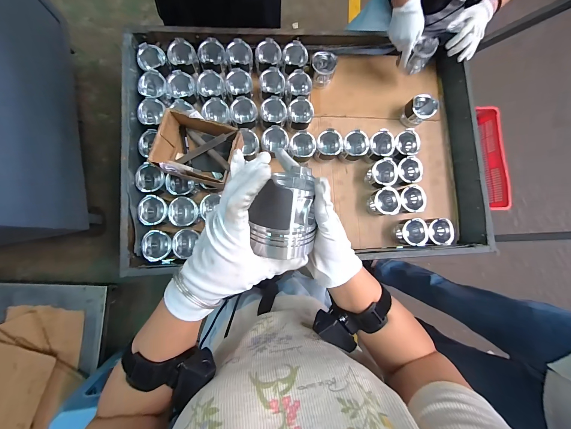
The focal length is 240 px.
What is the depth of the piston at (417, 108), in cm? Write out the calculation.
Edge pixels: (401, 122), (438, 100)
Real span ≈ 14.6 cm
Span in pixels = sqrt((438 - 401)^2 + (122 - 100)^2) = 43 px
Depth = focal length * real span / span in pixels = 240 * 14.6 / 43 = 81.5 cm
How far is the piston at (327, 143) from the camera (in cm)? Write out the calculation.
Edge pixels: (329, 128), (329, 160)
Real span ≈ 10.6 cm
Span in pixels = 160 - 128 = 32 px
Depth = focal length * real span / span in pixels = 240 * 10.6 / 32 = 79.5 cm
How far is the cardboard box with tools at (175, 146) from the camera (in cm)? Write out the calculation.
Edge pixels: (161, 120), (242, 148)
Real span ≈ 23.7 cm
Span in pixels = sqrt((242 - 161)^2 + (148 - 120)^2) = 86 px
Depth = focal length * real span / span in pixels = 240 * 23.7 / 86 = 66.1 cm
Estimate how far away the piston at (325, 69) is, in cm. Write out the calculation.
Edge pixels: (323, 51), (323, 87)
Real span ≈ 12.3 cm
Span in pixels = 87 - 51 = 36 px
Depth = focal length * real span / span in pixels = 240 * 12.3 / 36 = 82.0 cm
